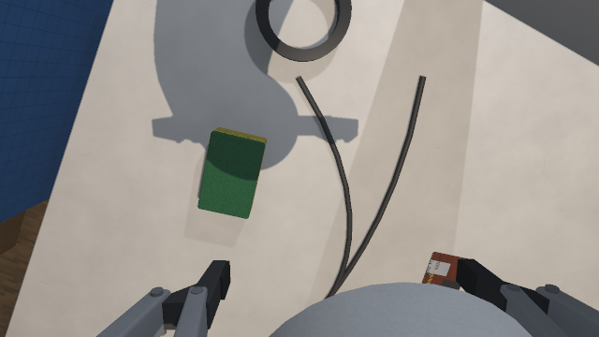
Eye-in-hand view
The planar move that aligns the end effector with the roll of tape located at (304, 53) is 0.4 inches to the left and 5.0 inches up.
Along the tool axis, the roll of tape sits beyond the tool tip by 9.3 inches.
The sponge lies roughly 9.8 inches from the fingertips.
